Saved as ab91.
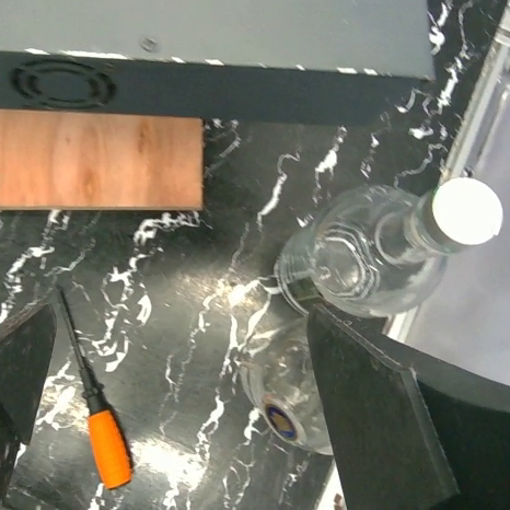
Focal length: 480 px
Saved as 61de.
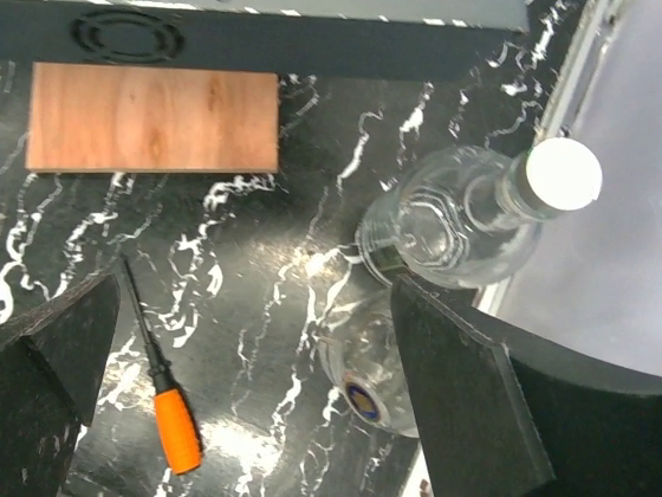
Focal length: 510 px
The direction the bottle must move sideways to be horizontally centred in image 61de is left.
